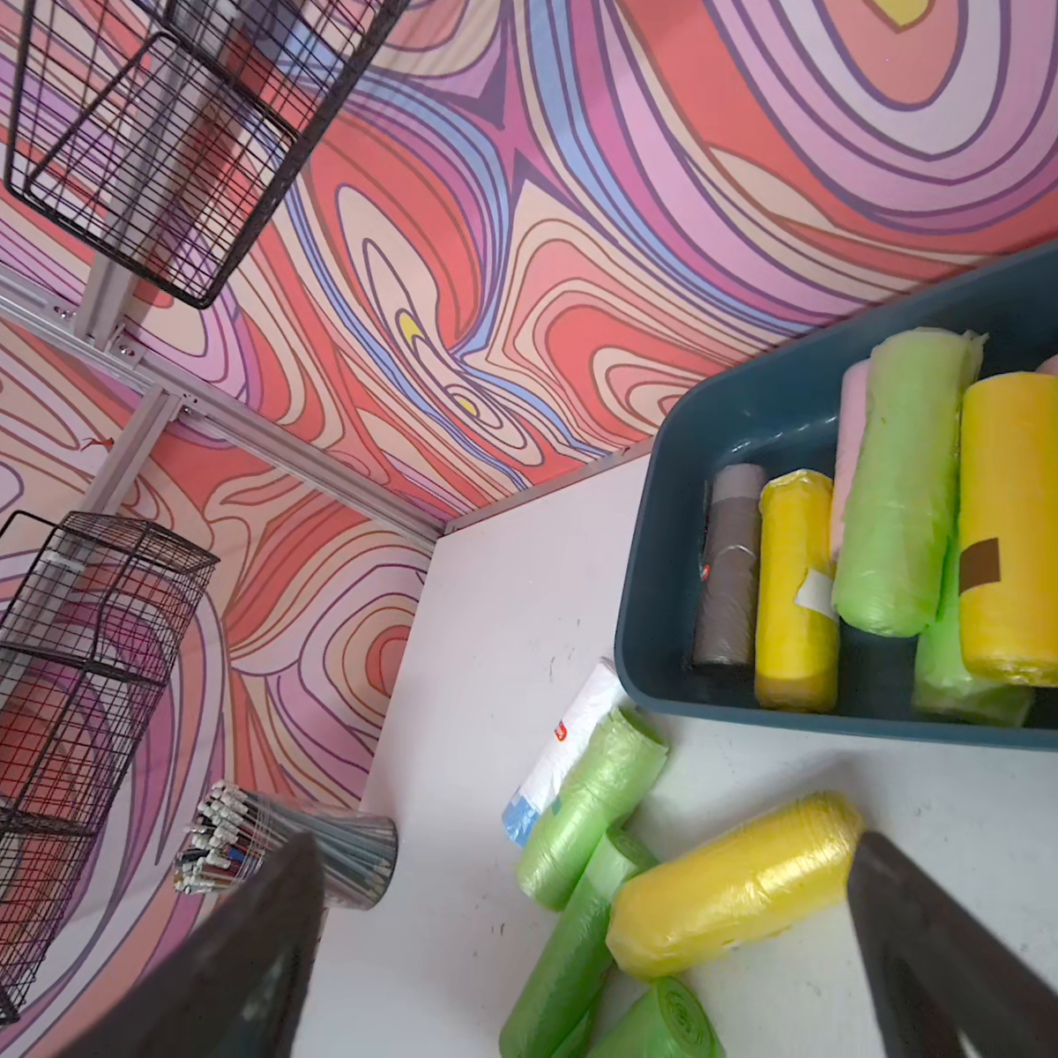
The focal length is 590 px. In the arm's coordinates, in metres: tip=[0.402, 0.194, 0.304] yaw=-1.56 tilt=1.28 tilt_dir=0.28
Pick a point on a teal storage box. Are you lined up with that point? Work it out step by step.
Teal storage box: at (958, 733)
Where the gripper would land if lowered straight down: (1037, 1005)
Error right in the image ≈ 0.023 m (measured in the arm's xy plane; from this camera angle, the point appears left of the landing spot)
Error up in the image ≈ 0.083 m
Image right, in the arm's axes = (cos(yaw), sin(yaw)) = (cos(-1.56), sin(-1.56)) = (0.011, -1.000)
Image up, in the arm's axes = (-sin(yaw), cos(yaw)) = (1.000, 0.011)
Move = error right × image right + error up × image up = 0.023 × (0.011, -1.000) + 0.083 × (1.000, 0.011) = (0.083, -0.022) m
Target = tip + move = (0.402, 0.194) + (0.083, -0.022) = (0.485, 0.172) m
Length of the move = √(0.083² + (-0.022)²) = 0.086 m
Lined up (within 0.02 m)? 0.086 ≥ 0.02, so no
